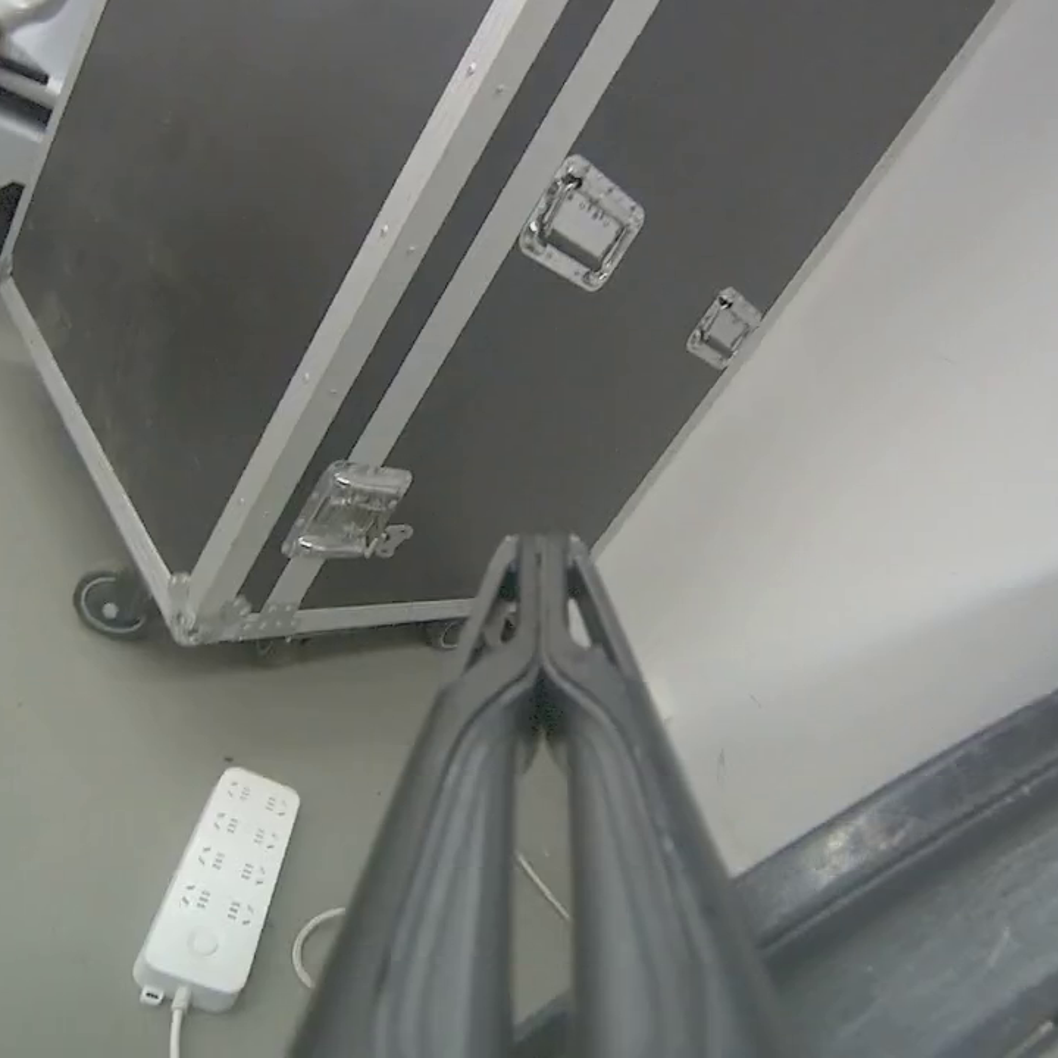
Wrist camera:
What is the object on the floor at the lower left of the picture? A white power strip
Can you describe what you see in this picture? Your dark gripper fingers point toward a large dark case with silver metal edging and wheels, standing beside a white wall, with a white power strip on the greenish-grey floor.
depth of the black flight case at column 350, row 249
Report lengths in centimetres. A rough figure will do. Format: JSON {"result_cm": 64}
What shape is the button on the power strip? Round
Looking at the picture, what's the actual width of the white power strip at column 219, row 888 (centimetres)? A rough figure will do. Format: JSON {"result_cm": 9}
From end to end, how long is the white power strip at column 219, row 888 (centimetres)? A rough figure will do. Format: JSON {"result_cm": 23}
